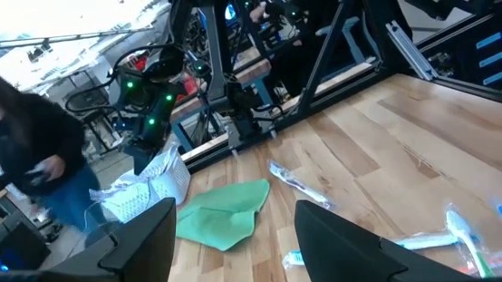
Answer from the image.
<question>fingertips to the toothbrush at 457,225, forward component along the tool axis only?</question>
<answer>0.146 m</answer>
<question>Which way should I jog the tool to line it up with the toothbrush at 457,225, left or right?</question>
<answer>right</answer>
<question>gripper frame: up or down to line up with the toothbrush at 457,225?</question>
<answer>down</answer>
